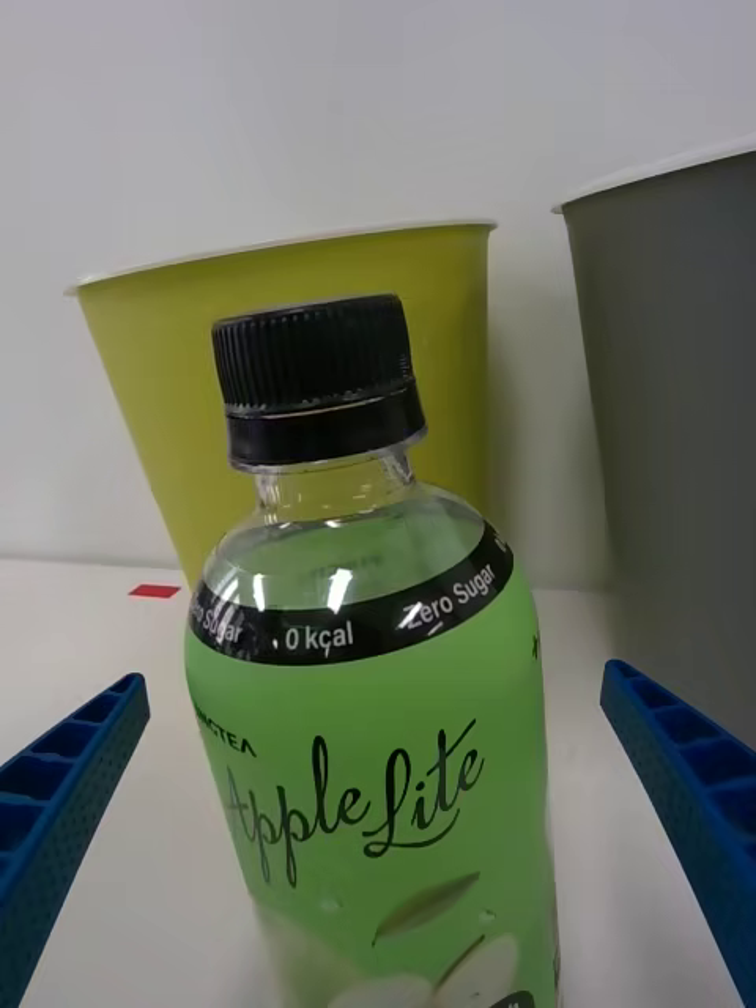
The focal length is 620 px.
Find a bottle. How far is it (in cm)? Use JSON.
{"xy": [369, 709], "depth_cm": 8.1}
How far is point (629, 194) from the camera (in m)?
0.178
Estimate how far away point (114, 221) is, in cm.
42.7
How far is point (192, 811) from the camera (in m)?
0.277
